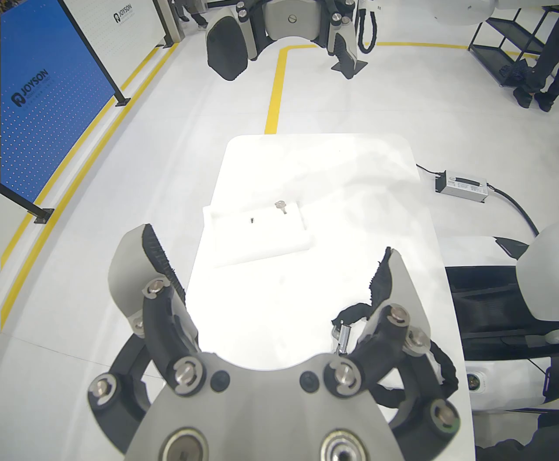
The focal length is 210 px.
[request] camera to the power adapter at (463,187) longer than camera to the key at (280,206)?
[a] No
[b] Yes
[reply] b
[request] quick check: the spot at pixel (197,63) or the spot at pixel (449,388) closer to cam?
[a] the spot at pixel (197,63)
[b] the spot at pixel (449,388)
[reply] b
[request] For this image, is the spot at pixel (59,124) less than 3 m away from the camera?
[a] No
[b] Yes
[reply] b
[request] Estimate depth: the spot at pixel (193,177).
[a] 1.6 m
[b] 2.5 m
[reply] a
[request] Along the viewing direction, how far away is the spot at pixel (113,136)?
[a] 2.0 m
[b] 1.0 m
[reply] a
